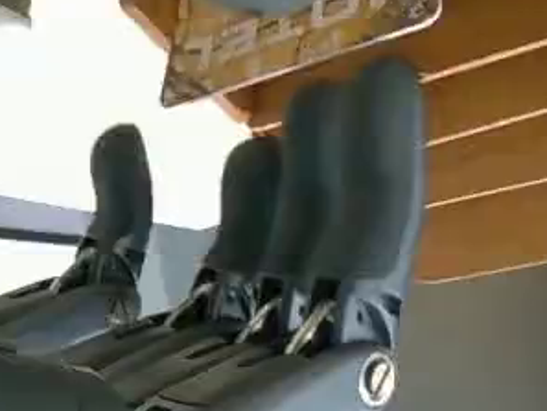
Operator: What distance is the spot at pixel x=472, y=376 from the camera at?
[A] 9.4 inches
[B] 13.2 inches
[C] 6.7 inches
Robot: B
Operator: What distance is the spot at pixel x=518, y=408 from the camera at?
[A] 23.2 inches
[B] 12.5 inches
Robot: B
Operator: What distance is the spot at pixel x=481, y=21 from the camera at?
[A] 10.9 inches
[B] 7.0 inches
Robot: B
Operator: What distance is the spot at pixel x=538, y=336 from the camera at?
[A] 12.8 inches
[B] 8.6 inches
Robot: A
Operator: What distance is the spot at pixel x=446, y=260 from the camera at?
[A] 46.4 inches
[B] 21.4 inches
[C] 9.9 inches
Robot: C
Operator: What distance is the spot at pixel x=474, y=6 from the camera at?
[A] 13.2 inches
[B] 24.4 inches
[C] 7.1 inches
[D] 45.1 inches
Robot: C
